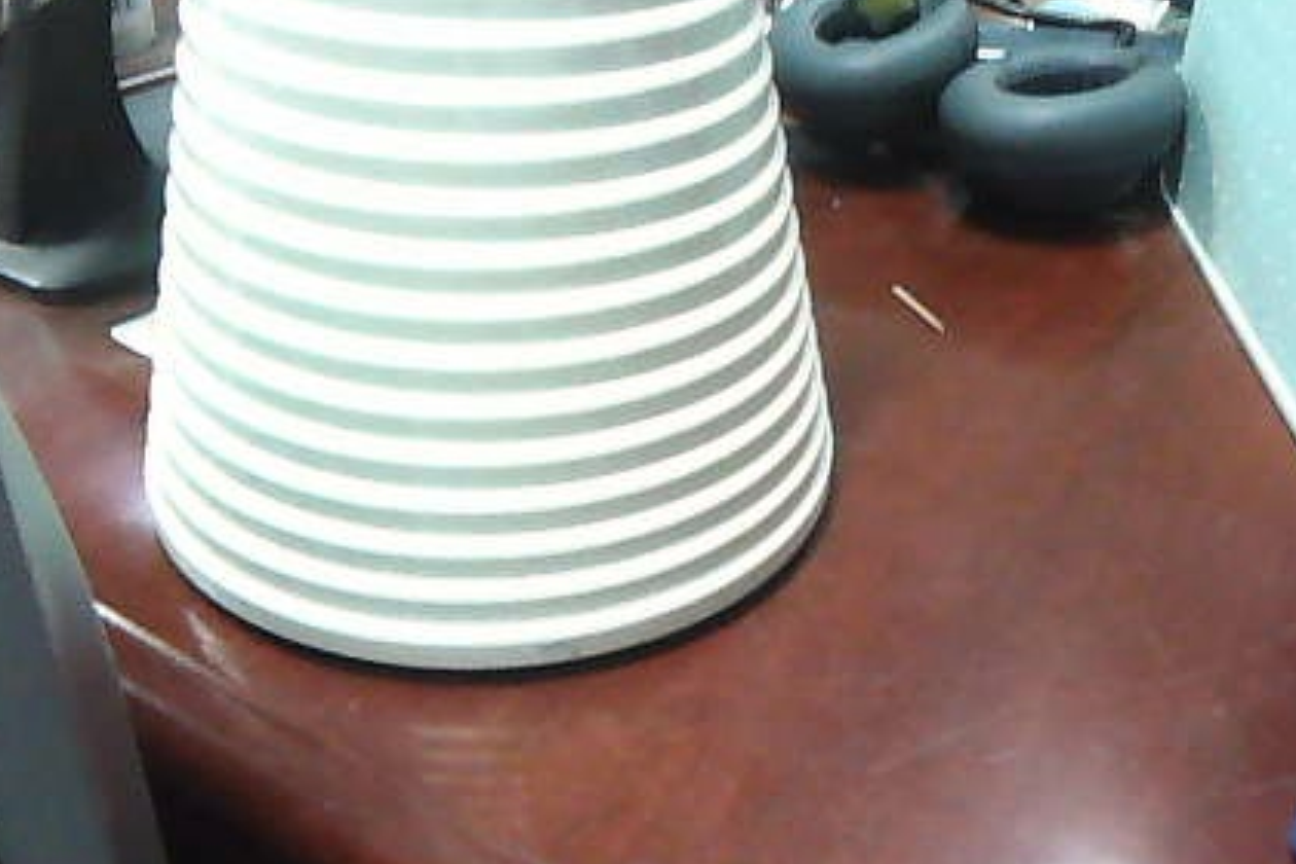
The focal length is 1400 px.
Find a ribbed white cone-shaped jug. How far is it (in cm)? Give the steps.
Pixel: (489, 415)
Edge pixels: (171, 163), (782, 163)
Apparent size = 782 - 171 = 611 px
Real size: about 12.9 cm
Distance from the camera = focal length * real size / apparent size = 1400 * 12.9 / 611 = 29.6 cm
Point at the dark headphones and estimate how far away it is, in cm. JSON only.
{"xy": [1059, 115], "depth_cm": 47.3}
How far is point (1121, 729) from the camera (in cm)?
29.7
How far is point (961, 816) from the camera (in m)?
0.276
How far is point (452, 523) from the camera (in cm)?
28.8
